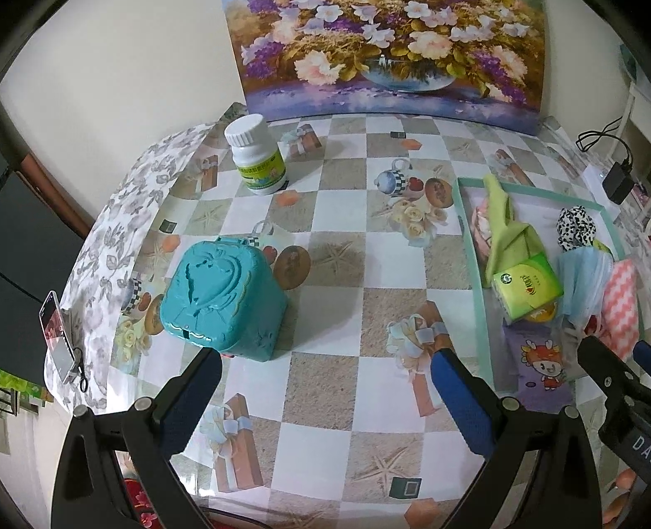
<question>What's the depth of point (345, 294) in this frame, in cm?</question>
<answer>around 24.3 centimetres</answer>
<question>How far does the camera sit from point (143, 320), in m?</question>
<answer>around 0.250 metres</answer>
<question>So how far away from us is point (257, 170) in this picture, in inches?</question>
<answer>around 11.4 inches</answer>
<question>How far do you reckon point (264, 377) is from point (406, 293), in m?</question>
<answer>around 0.154 metres</answer>
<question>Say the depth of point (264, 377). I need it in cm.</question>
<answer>around 21.3 centimetres</answer>
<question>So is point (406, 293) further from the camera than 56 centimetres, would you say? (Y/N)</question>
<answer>N</answer>
